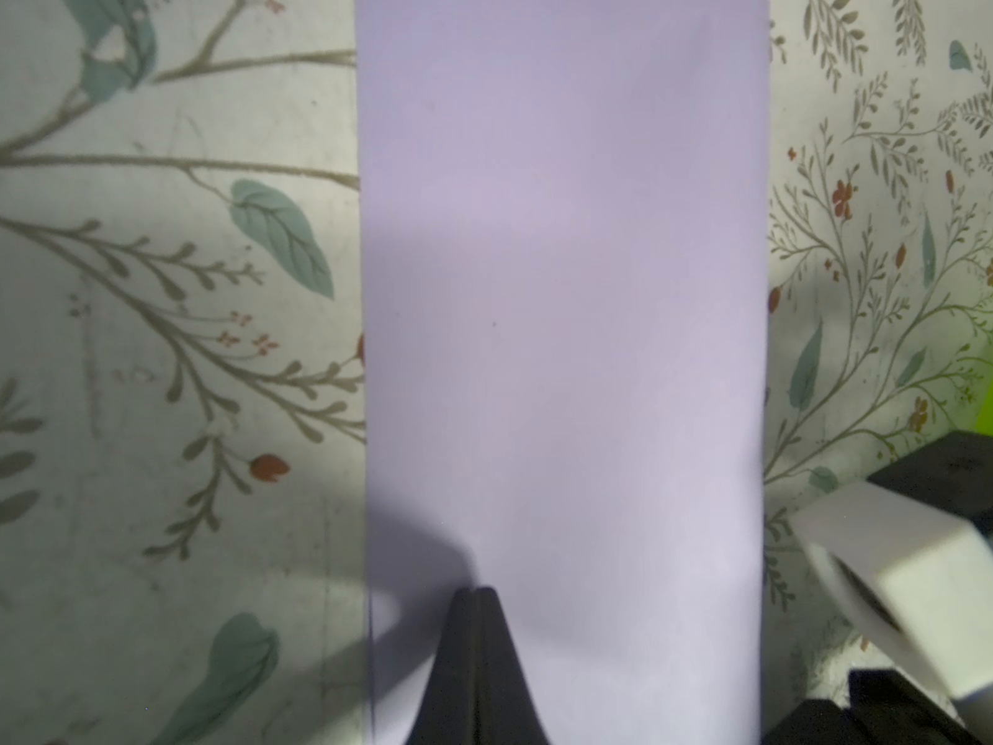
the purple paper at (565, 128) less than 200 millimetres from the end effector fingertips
yes

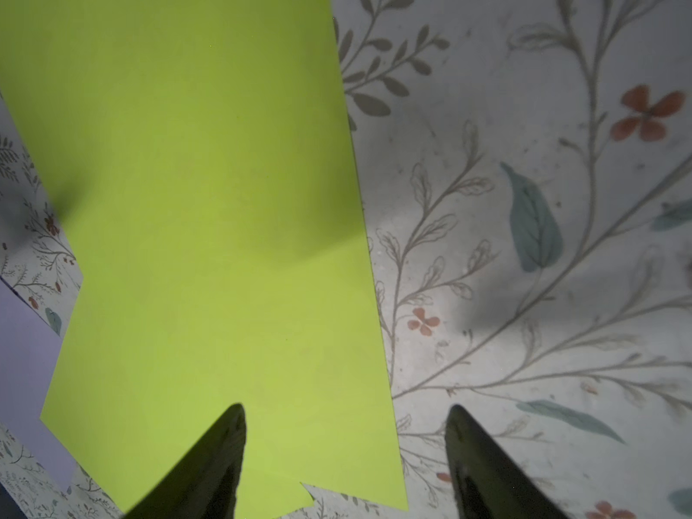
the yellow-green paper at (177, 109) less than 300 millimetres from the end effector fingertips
yes

